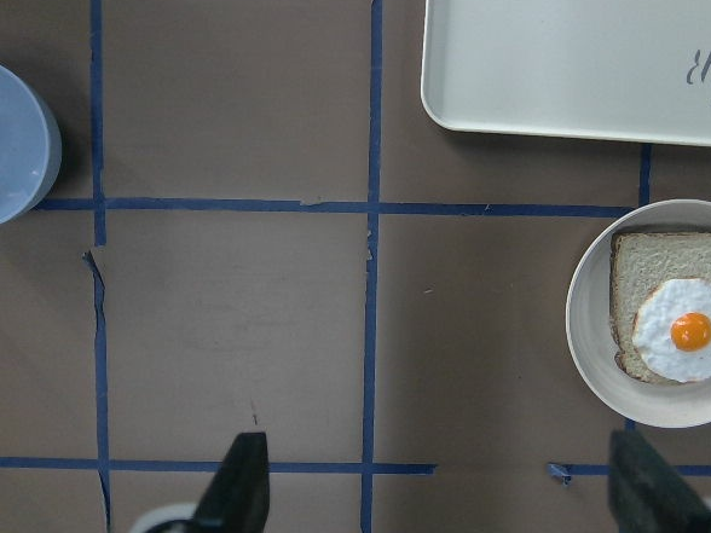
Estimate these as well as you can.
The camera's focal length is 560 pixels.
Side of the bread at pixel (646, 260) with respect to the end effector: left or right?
right
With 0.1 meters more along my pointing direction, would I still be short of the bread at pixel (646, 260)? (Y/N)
Y
